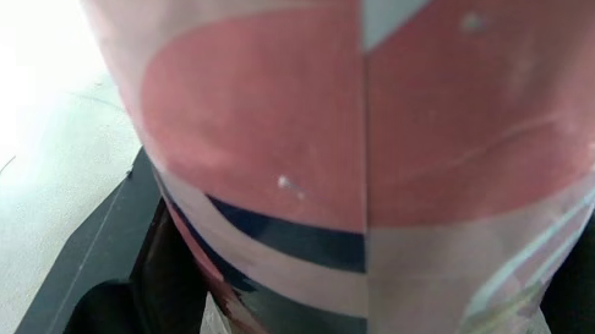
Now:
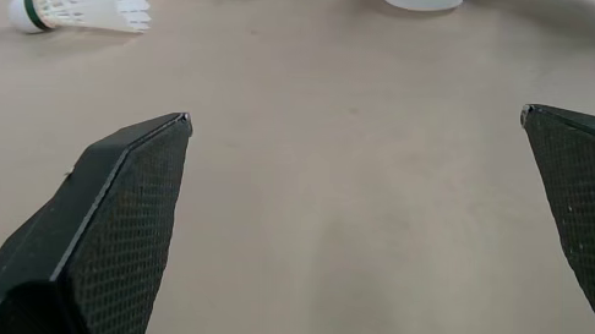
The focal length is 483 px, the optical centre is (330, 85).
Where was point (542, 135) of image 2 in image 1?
on the gripper
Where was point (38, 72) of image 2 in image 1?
out of view
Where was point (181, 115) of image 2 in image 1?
on the gripper
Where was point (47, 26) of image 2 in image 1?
out of view
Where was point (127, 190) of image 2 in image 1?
on the gripper
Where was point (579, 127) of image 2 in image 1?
on the gripper
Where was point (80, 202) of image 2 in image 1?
on the gripper
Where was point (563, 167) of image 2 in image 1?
on the gripper
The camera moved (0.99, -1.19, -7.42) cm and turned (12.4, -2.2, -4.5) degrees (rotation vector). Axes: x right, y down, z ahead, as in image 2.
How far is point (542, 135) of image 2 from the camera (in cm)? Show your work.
In image 1: it moves with the camera, so can't triangulate
Depth ≈ 9.7 cm
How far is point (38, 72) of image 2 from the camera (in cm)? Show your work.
In image 1: out of view, so can't triangulate
Depth ≈ 27.2 cm
